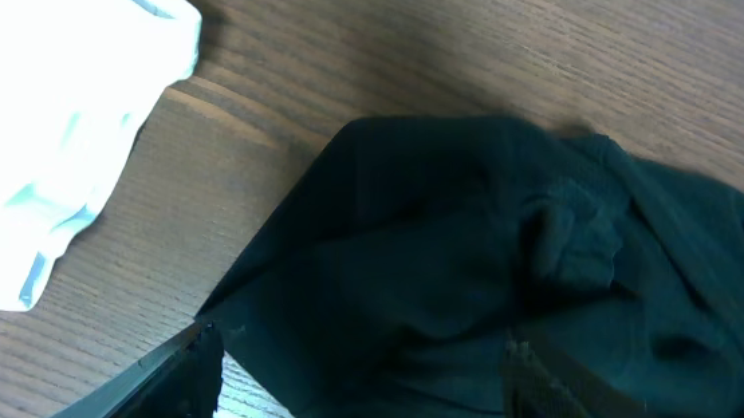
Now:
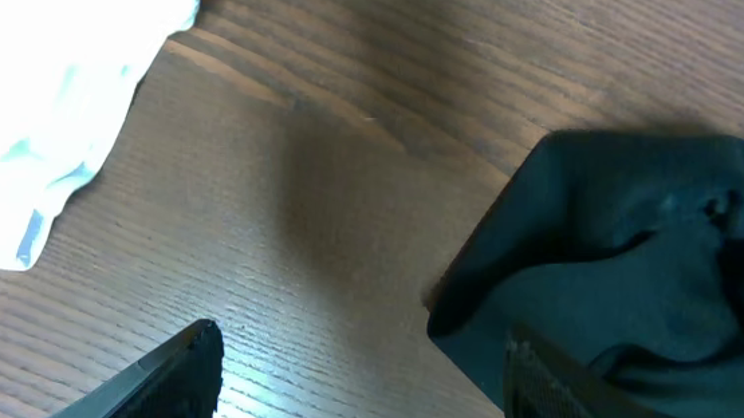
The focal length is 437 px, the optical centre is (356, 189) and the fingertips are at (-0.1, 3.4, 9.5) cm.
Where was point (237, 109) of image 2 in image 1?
[233, 152]
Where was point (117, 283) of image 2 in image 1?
[116, 322]
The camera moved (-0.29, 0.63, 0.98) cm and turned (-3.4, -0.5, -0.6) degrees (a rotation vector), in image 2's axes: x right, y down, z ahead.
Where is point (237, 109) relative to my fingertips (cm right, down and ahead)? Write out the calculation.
In image 1: (233, 152)
Lens distortion: small
Without the rotation = (233, 152) rotated by (3.4, 0.5, 0.6) degrees = (237, 125)
Disparity in y = 125 - 109 = 16 px
Pixels from centre = 125 - 189 = -64 px
Depth = (focal length · move down - pixels from centre · move ahead) / disparity = (437 · 0.63 - (-64) · 0.98) / 16 = (275.31 - (-62.72)) / 16 = 338.03 / 16 = 21.1 cm
Right of the camera = (x - centre x) · depth / focal length = (237 - 356) · 21.1 / 437 = -5.7 cm
Down from the camera = (y - centre y) · depth / focal length = (109 - 189) · 21.1 / 437 = -3.9 cm
From the fingertips = (right, down, depth) - fingertips = (-5.7, -3.9, 21.1) - (-0.1, 3.4, 9.5) = (-5.6, -7.3, 11.6) cm
Is that point where the fingertips would close? no
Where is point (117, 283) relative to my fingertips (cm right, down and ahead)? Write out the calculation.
In image 1: (116, 322)
Lens distortion: small
Without the rotation = (116, 322) rotated by (3.4, 0.5, 0.6) degrees = (123, 291)
Disparity in y = 291 - 283 = 8 px, too small to triangulate
Estimated depth ≈ 19.4 cm
Right of the camera = (x - centre x) · depth / focal length = (117 - 356) · 19.4 / 437 = -10.6 cm
Down from the camera = (y - centre y) · depth / focal length = (283 - 189) · 19.4 / 437 = 4.2 cm
From the fingertips = (right, down, depth) - fingertips = (-10.6, 4.2, 19.4) - (-0.1, 3.4, 9.5) = (-10.5, 0.8, 9.9) cm
Is that point where the fingertips would close? no
